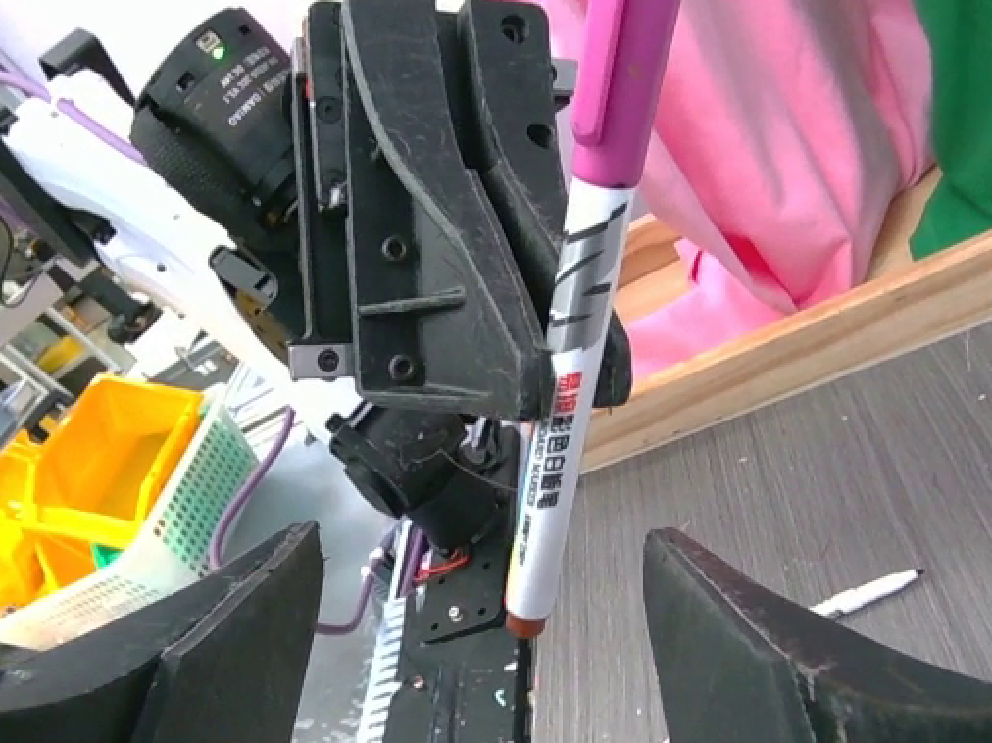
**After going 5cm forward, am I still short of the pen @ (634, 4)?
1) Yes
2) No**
2

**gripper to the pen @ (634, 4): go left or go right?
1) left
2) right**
2

